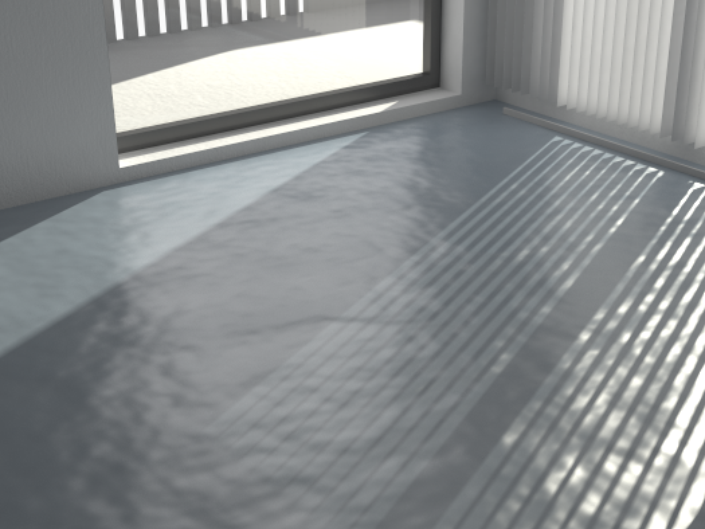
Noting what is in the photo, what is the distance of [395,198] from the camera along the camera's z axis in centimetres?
769

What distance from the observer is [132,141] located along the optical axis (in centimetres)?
825

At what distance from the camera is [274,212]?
24.5 ft

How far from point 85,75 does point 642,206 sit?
3617 mm

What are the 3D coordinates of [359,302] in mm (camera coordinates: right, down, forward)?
(36, 202, 6239)

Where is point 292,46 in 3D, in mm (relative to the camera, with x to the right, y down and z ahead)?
(-444, -1606, 8876)

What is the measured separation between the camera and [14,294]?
20.9 feet

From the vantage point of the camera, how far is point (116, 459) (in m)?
4.87

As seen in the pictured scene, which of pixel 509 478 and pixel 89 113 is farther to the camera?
pixel 89 113

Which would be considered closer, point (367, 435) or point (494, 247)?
point (367, 435)

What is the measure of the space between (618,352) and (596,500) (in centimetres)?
128

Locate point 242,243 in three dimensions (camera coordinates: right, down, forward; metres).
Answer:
(-0.64, -0.12, 7.00)

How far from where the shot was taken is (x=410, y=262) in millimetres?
6726

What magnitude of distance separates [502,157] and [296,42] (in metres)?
1.78

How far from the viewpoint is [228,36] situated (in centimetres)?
854

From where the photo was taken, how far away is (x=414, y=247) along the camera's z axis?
6.92 metres

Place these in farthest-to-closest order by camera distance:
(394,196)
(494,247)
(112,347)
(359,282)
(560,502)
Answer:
(394,196), (494,247), (359,282), (112,347), (560,502)

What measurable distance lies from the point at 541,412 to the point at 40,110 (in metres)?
3.97

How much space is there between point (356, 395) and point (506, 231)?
2.17 m

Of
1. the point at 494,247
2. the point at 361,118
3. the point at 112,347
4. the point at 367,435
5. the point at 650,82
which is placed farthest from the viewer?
the point at 361,118

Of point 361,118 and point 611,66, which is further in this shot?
point 361,118

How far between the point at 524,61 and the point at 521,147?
916 mm

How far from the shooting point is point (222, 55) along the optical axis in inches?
337
